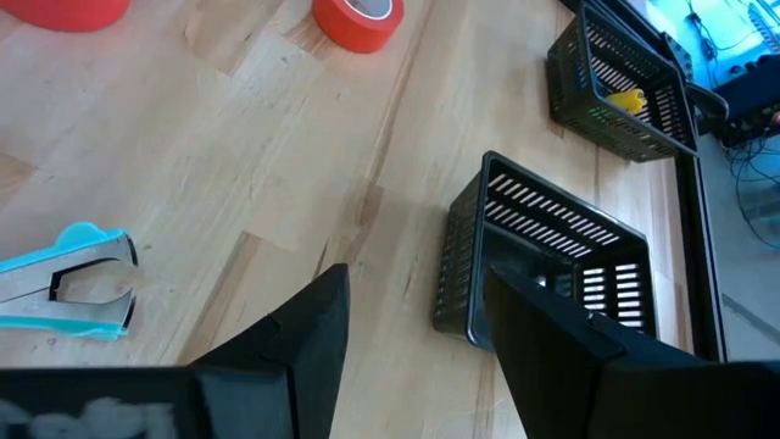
1. For the black basket at pixel (602, 59) to end up at the teal staple remover at pixel (88, 245), does it shift right or left?
left
2. Relative to the teal staple remover at pixel (88, 245), is the black basket at pixel (602, 59) closer to or farther from the camera?
farther
3. To reach the black basket at pixel (602, 59) in this image, which way should the teal staple remover at pixel (88, 245) go vertically?
up
